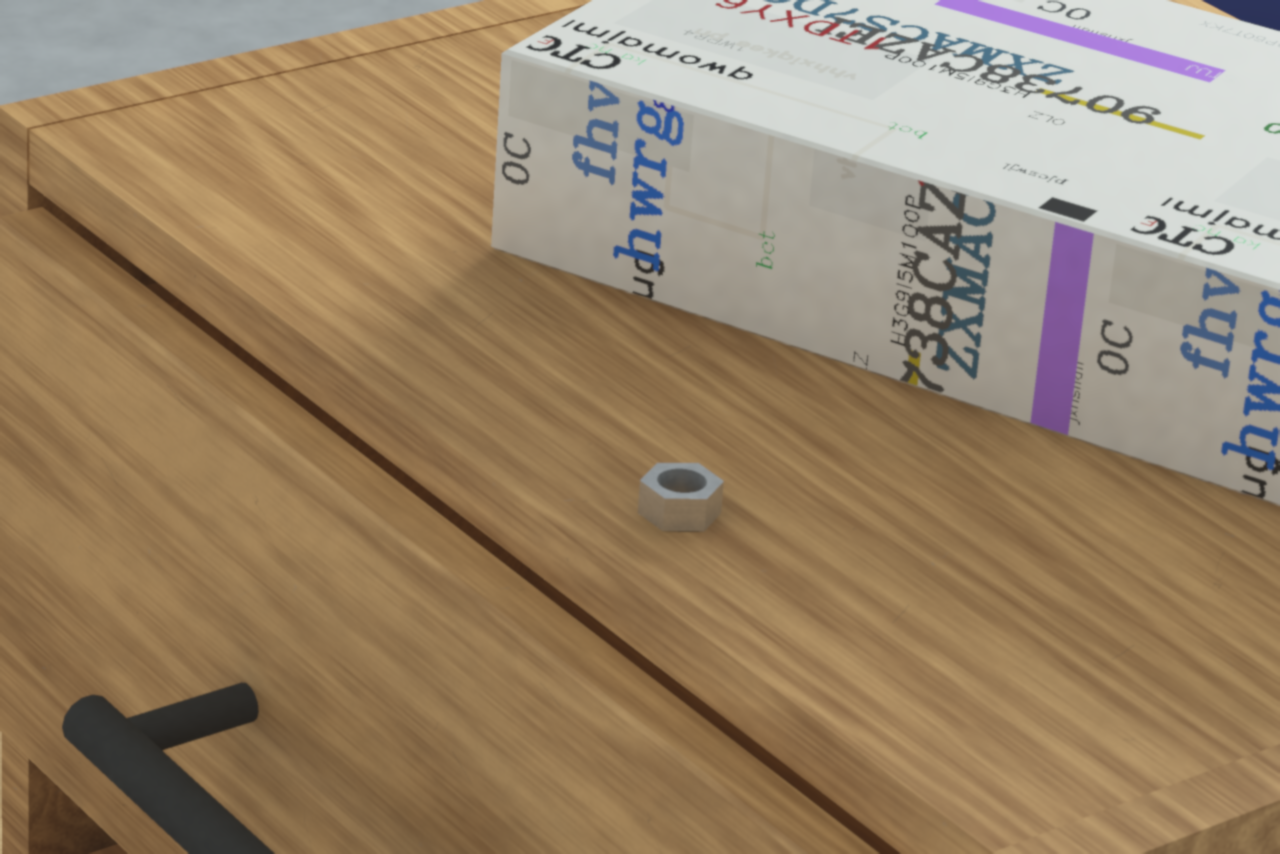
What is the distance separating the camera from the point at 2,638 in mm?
922

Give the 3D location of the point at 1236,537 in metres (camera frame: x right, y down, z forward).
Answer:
(0.106, 0.020, 0.764)

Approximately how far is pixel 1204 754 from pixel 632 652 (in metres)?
0.29

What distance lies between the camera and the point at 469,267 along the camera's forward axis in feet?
2.75

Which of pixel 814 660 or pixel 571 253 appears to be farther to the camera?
pixel 571 253

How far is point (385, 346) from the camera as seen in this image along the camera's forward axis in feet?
2.65

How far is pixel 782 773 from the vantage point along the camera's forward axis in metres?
0.94

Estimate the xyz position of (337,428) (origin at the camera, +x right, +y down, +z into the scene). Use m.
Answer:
(-0.066, 0.000, 0.945)

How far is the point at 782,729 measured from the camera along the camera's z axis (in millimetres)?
710

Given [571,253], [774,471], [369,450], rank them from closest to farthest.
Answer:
[774,471]
[571,253]
[369,450]

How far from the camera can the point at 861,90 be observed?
32.29 inches

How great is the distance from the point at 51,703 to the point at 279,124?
0.433 feet

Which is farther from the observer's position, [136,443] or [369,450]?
[369,450]

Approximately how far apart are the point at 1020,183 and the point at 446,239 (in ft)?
0.41

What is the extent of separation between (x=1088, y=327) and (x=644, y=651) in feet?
0.35

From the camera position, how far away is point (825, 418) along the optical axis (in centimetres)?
79.4

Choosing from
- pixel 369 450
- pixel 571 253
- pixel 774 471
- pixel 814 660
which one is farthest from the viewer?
pixel 369 450

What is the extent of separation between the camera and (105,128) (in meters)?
0.89

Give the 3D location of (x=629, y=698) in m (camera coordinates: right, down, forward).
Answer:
(-0.002, 0.046, 0.730)

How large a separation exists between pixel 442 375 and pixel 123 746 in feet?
0.31

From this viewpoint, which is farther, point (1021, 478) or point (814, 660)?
point (1021, 478)

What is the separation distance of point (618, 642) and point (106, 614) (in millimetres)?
147

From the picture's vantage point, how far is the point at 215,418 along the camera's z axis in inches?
32.28
